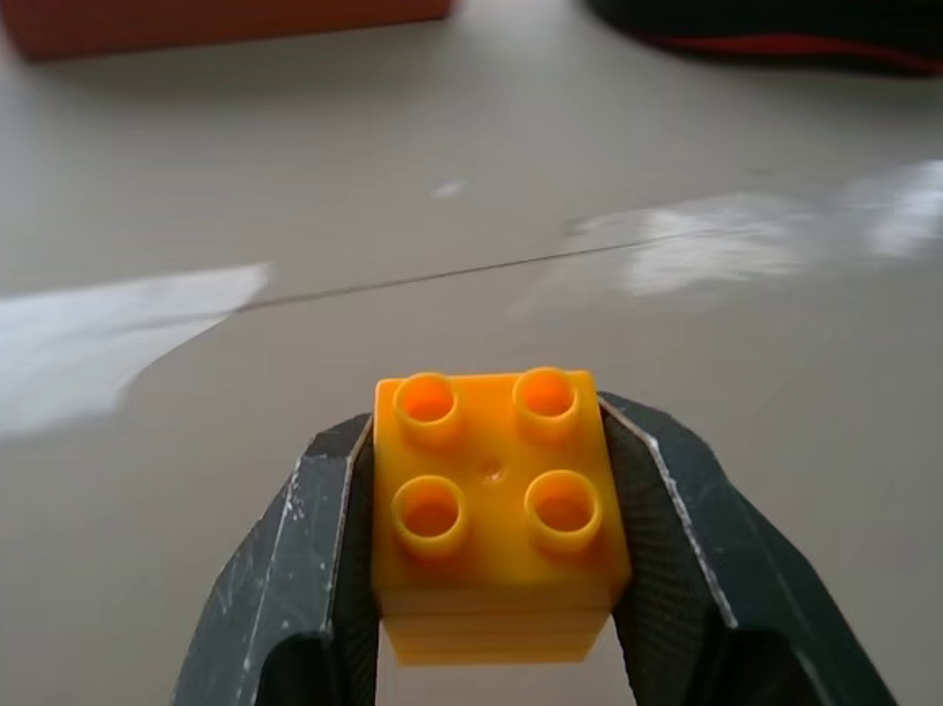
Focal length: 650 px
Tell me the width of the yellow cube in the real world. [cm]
Maybe 3.1 centimeters.
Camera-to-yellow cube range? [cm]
It's about 8.2 centimeters away.
